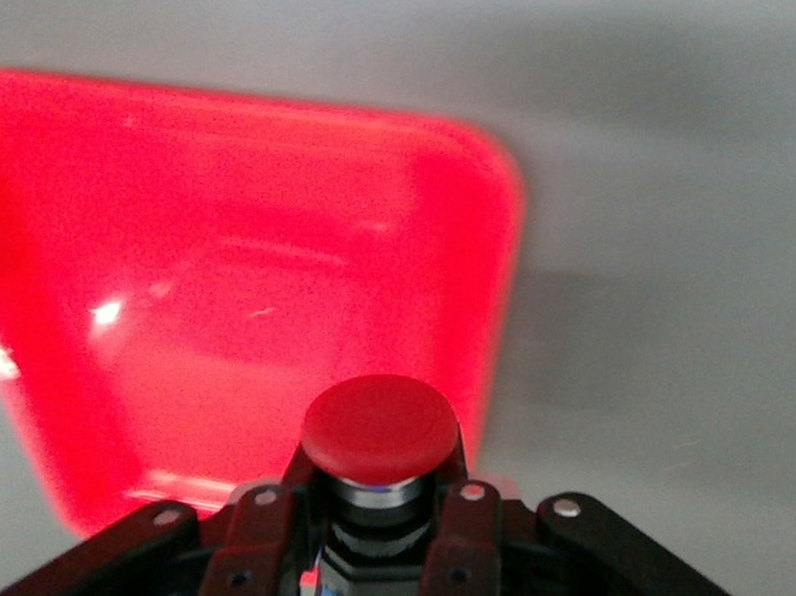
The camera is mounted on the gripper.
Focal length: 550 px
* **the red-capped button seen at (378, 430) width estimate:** 38 millimetres
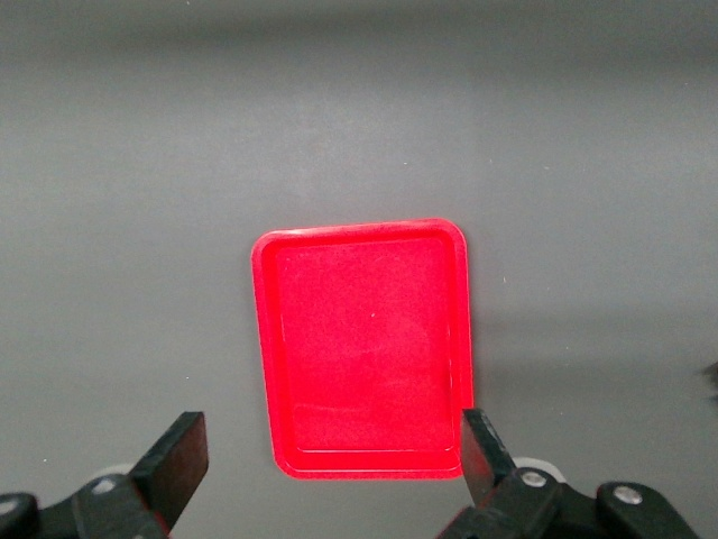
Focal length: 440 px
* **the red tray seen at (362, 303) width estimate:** 269 millimetres
